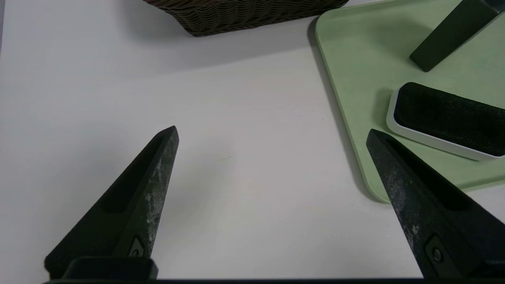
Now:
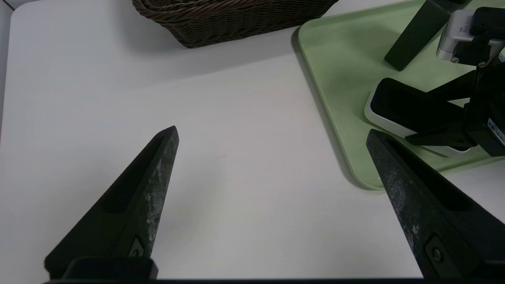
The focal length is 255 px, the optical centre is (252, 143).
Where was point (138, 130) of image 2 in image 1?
[138, 125]
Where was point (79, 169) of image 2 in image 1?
[77, 164]
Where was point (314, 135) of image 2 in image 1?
[326, 139]
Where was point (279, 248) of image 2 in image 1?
[282, 260]
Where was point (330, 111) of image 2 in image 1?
[345, 114]
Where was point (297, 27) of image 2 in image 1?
[315, 17]
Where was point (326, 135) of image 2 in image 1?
[339, 140]
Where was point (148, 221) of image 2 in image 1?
on the gripper
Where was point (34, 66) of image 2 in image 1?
[33, 49]
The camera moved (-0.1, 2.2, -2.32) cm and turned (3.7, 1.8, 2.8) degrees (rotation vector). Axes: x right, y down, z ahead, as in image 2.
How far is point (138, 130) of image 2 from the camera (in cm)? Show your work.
In image 1: (138, 125)
Lens distortion: small
Without the rotation = (138, 125) rotated by (-3.7, -1.8, -2.8) degrees = (128, 147)
Shift in y = 147 - 130 = 17 px
Pixels from centre = 147 - 143 = 4 px
Depth = (focal length · move down - pixels from centre · move ahead) / shift = (255 · 2.2 - 4 · (-2.32)) / 17 = (561 - (-9.28)) / 17 = 570.28 / 17 = 33.5 cm
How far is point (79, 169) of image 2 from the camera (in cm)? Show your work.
In image 1: (77, 164)
Lens distortion: small
Without the rotation = (77, 164) rotated by (-3.7, -1.8, -2.8) degrees = (65, 190)
Shift in y = 190 - 169 = 21 px
Pixels from centre = 190 - 143 = 47 px
Depth = (focal length · move down - pixels from centre · move ahead) / shift = (255 · 2.2 - 47 · (-2.32)) / 21 = (561 - (-109.04)) / 21 = 670.04 / 21 = 31.9 cm
